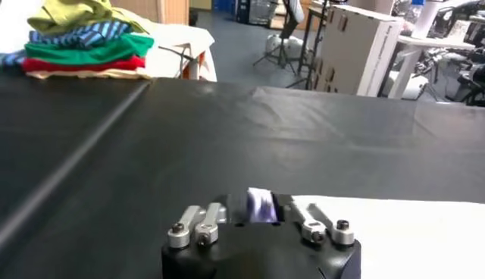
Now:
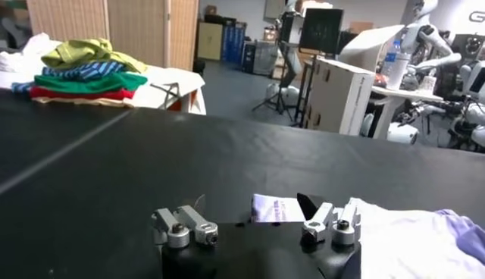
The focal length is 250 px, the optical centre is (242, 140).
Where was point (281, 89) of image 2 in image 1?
[283, 40]
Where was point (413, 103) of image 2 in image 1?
[430, 51]
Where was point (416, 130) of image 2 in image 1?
[426, 80]
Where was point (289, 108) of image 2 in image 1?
[291, 62]
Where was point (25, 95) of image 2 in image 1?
[17, 69]
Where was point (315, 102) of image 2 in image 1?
[328, 55]
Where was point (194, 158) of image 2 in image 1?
[245, 144]
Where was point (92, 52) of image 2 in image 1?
[90, 10]
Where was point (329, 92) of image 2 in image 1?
[346, 43]
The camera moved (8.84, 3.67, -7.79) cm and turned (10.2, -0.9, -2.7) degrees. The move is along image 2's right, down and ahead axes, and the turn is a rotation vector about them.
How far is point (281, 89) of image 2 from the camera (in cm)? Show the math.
Match in image 1: (283, 40)
Lens distortion: small
Corrected for the turn = (283, 40) rotated by (-10.2, 0.9, 2.7) degrees = (288, 90)
Parallax in x = 288 - 281 = 7 px, too small to triangulate
Estimated depth ≈ 366.5 cm
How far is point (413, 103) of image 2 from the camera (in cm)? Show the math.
Match in image 1: (430, 51)
Lens distortion: small
Corrected for the turn = (430, 51) rotated by (-10.2, 0.9, 2.7) degrees = (431, 106)
Parallax in x = 431 - 413 = 18 px
Pixels from centre = 431 - 242 = 189 px
Depth = (focal length · move right - pixels from centre · move ahead) / parallax = (250 · 8.84 - 189 · (-7.79)) / 18 = (2210 - (-1472.31)) / 18 = 3682.31 / 18 = 204.6 cm
